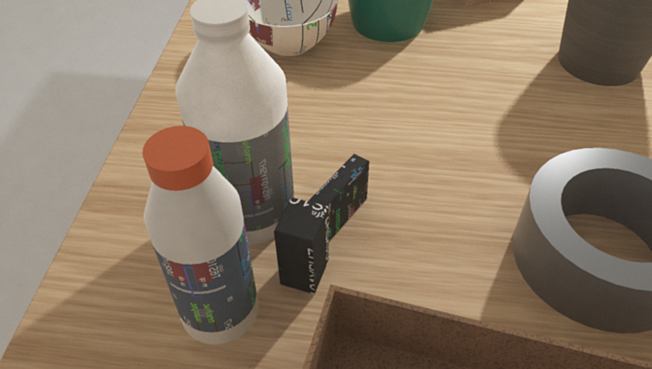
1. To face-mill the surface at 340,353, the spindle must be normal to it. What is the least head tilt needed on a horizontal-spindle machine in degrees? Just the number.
90
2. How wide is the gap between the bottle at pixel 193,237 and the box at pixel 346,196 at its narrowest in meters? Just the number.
0.050
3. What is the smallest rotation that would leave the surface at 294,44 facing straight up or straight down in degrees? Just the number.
63
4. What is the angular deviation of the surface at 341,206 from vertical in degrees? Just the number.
0
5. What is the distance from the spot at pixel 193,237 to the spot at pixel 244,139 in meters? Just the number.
0.076
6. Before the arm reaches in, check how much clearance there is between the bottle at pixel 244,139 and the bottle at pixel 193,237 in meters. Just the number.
0.027
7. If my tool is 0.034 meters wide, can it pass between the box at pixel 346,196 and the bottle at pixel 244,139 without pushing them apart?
no
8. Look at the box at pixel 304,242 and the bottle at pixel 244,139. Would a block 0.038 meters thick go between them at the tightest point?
no
